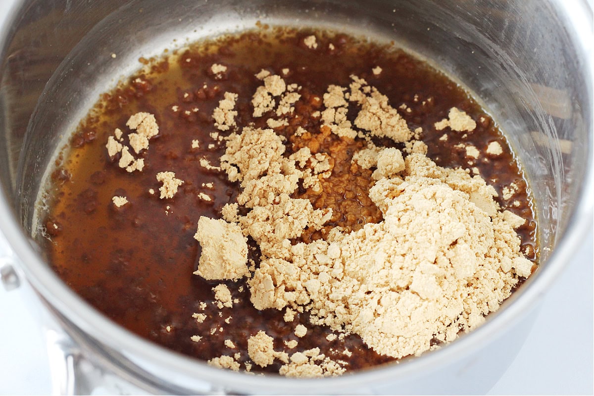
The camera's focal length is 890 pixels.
<question>The dark brown liquid near x=162, y=229 — how wide is it in reality (mm)?</question>
<answer>Maybe 160mm.</answer>
<question>The powder mound near x=368, y=262: how wide (mm)?</question>
<answer>I'd put it at 103mm.</answer>
<question>How far back from the lens is the dark brown liquid near x=162, y=229 (mm)?</question>
<answer>Close to 314mm.</answer>
